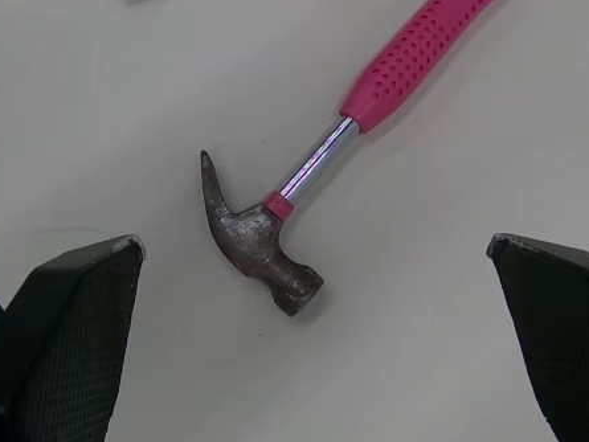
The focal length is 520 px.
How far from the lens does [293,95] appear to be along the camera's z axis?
22.0 cm

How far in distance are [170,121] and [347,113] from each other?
74mm

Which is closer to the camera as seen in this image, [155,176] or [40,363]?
[40,363]

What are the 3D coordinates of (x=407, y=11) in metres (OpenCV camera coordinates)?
(0.049, -0.093, 0.227)

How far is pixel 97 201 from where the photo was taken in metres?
0.208

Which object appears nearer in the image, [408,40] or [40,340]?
[40,340]

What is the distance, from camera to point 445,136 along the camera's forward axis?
0.221m

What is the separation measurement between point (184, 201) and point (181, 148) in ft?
0.073

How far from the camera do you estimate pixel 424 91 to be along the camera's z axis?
22.1 centimetres

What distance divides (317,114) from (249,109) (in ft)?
0.094

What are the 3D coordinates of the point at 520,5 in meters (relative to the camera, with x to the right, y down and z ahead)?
(0.101, -0.096, 0.230)

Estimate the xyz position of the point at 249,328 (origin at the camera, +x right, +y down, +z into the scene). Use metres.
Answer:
(-0.018, 0.042, 0.204)

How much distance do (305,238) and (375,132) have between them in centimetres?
5.4

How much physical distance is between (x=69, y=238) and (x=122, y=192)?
0.091ft

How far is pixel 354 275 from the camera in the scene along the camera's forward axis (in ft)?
0.686

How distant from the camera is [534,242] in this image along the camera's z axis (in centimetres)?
9.5

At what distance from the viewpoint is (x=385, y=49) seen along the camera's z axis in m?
0.214

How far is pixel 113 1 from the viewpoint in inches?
8.66

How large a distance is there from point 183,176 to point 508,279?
14.5cm

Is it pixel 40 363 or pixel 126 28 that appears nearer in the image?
pixel 40 363

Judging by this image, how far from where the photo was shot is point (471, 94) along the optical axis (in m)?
0.224
